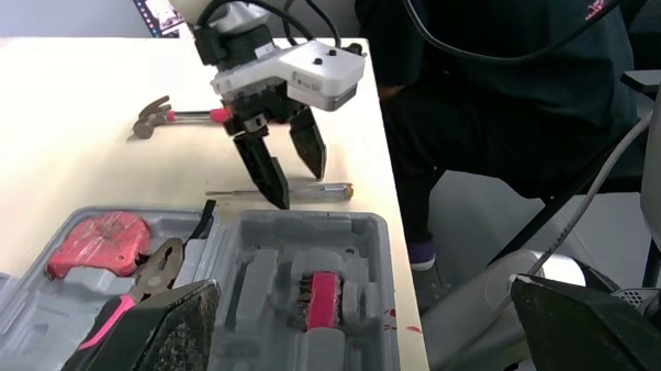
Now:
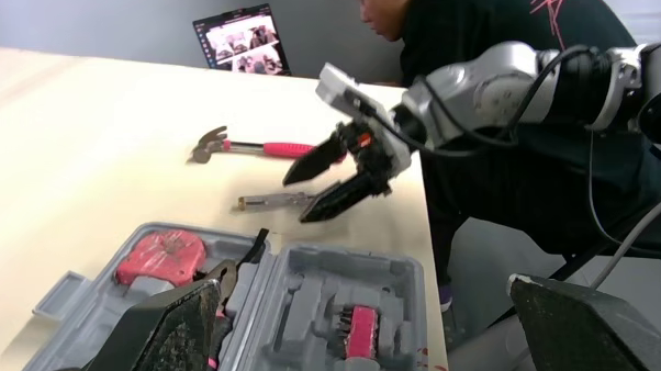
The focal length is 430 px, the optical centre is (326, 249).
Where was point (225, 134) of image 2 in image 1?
[168, 105]
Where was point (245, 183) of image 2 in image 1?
[191, 155]
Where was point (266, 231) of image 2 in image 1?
[213, 202]
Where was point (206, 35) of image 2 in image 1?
[146, 3]
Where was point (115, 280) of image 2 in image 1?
[49, 275]
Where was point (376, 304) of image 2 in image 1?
[337, 268]
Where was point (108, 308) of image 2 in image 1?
[42, 307]
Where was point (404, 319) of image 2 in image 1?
[370, 281]
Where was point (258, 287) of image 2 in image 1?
[207, 263]
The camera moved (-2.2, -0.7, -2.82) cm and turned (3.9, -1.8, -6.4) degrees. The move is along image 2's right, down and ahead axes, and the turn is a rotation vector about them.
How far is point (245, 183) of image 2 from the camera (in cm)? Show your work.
Match in image 1: (191, 155)
Lens distortion: small
With the camera's turn undone = (191, 155) rotated by (-3.9, 1.8, 6.4) degrees = (217, 173)
Disparity in x = 217 − 245 = -28 px
Pixels from centre = 217 − 326 = -109 px
Depth = (focal length × move right − pixels from centre × move ahead) / disparity = (430 × (-2.2) − (-109) × (-2.82)) / (-28) = (-946 − 307.38) / (-28) = -1253.38 / (-28) = 44.8 cm
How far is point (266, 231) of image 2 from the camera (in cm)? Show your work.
Match in image 1: (213, 202)
Lens distortion: small
With the camera's turn undone = (213, 202) rotated by (-3.9, 1.8, 6.4) degrees = (232, 220)
Disparity in x = 232 − 266 = -34 px
Pixels from centre = 232 − 326 = -94 px
Depth = (focal length × move right − pixels from centre × move ahead) / disparity = (430 × (-2.2) − (-94) × (-2.82)) / (-34) = (-946 − 265.08) / (-34) = -1211.08 / (-34) = 35.6 cm
